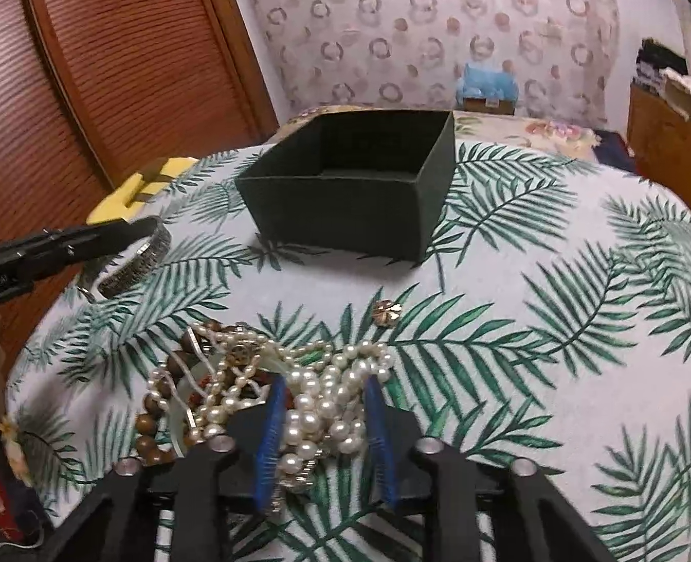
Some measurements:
distance from camera to the surface at column 518, row 193? about 223 mm
closest to cam between the surface at column 124, row 164 and the surface at column 256, row 557? the surface at column 256, row 557
Estimate how far from the lens the surface at column 122, row 150 is. about 727 mm
What's the straight distance from the surface at column 167, row 311 over to the surface at column 122, row 150? about 860 mm
Of the surface at column 309, row 165 and the surface at column 167, row 311, which has the smaller depth? the surface at column 167, row 311
What's the distance from my viewpoint to the surface at column 241, row 315? about 192 mm
